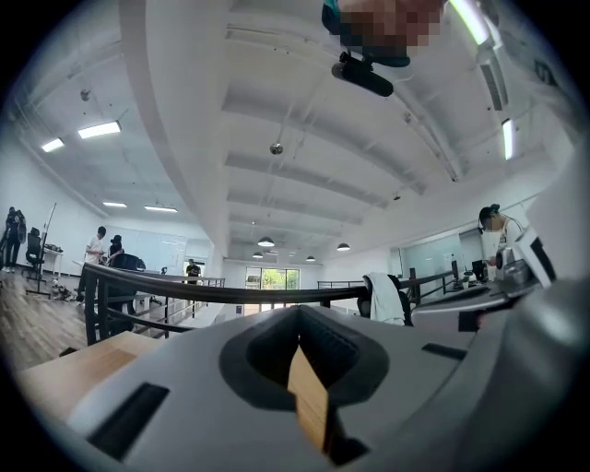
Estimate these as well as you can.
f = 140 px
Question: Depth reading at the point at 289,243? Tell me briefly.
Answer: Its depth is about 633 cm.

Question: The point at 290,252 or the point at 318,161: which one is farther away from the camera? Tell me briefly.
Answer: It's the point at 290,252.

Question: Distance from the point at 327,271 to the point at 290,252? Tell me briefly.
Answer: 189 cm

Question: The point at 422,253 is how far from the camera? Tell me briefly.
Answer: The depth is 424 cm.

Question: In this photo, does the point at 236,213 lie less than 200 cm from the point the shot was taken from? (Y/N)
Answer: N

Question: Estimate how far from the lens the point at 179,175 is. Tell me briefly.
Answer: Roughly 131 cm.

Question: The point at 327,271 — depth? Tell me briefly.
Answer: 607 cm from the camera.

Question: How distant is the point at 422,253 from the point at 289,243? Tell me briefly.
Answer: approx 563 cm

